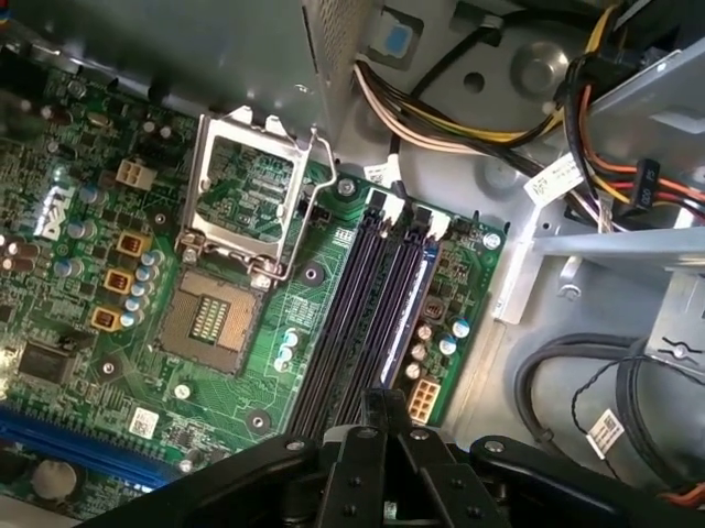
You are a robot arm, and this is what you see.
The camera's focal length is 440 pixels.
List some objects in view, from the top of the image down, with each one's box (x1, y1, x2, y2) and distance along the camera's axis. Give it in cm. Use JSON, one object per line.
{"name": "green motherboard", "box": [0, 50, 505, 519], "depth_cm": 20.5}
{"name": "black cable", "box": [564, 55, 598, 201], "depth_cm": 15.3}
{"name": "silver metal CPU bracket", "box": [177, 107, 336, 280], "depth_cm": 19.7}
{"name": "black cable", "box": [513, 333, 636, 459], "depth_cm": 20.8}
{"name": "black cable", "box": [616, 340, 696, 490], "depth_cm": 19.1}

